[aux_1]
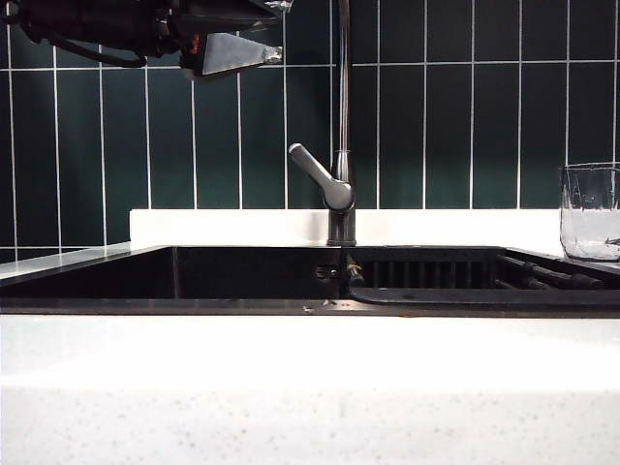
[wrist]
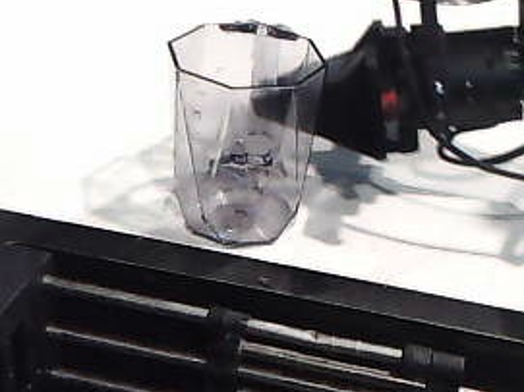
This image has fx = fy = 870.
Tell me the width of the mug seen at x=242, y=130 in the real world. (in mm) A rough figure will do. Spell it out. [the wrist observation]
seventy millimetres
